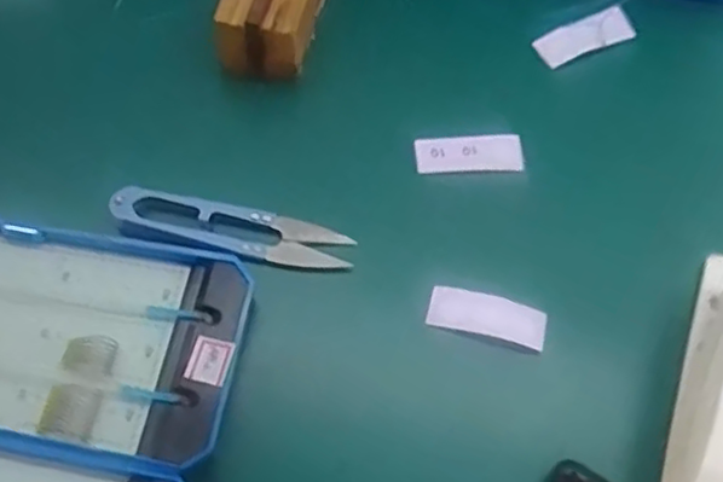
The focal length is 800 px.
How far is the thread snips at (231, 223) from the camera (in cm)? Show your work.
Endpoints: (109, 211), (352, 264)
Actual size ≈ 10.5 cm
Apparent size = sqrt((352 - 109)^2 + (264 - 211)^2) = 249 px
Depth = focal length * actual size / apparent size = 800 * 10.5 / 249 = 33.7 cm
